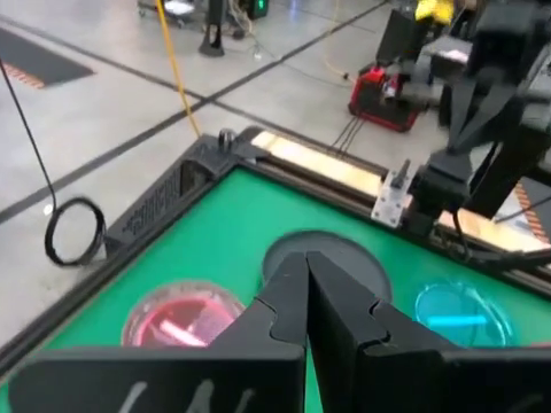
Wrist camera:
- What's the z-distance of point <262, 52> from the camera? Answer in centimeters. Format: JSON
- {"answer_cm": 420.7}
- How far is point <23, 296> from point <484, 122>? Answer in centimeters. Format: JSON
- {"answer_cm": 161.9}
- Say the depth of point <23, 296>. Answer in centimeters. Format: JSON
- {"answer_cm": 139.0}
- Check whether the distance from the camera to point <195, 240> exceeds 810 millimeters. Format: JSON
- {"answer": false}
